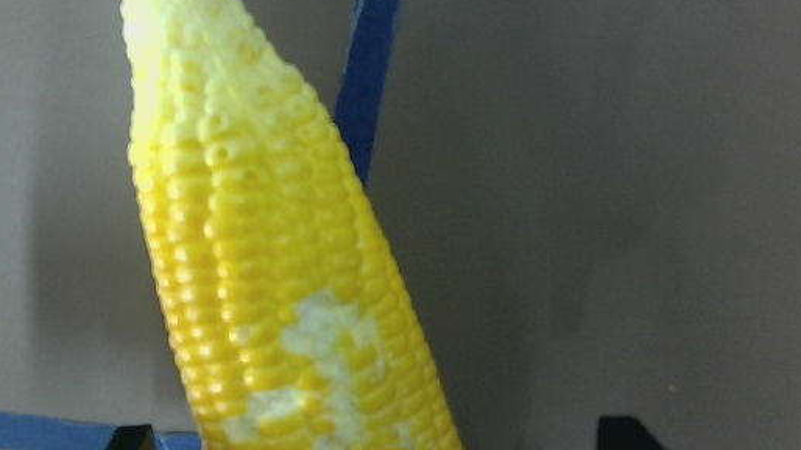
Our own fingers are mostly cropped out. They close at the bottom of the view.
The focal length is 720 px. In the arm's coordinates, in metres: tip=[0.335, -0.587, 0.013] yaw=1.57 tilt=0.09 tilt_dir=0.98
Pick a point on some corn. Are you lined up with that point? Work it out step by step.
Corn: at (332, 447)
Where the gripper would land: (370, 437)
Offset right in the picture ≈ -0.011 m
Offset up in the picture ≈ 0.014 m
Picture right, in the arm's axes = (cos(yaw), sin(yaw)) = (cos(1.57), sin(1.57)) = (0.001, 1.000)
Picture up, in the arm's axes = (-sin(yaw), cos(yaw)) = (-1.000, 0.001)
Move = offset right * picture right + offset up * picture up = -0.011 * (0.001, 1.000) + 0.014 * (-1.000, 0.001) = (-0.014, -0.011) m
Goal = tip + move = (0.335, -0.587) + (-0.014, -0.011) = (0.321, -0.598) m
Distance to move = sqrt((-0.014)^2 + (-0.011)^2) = 0.018 m
Lined up (within 0.02 m)? 0.018 < 0.02, so yes
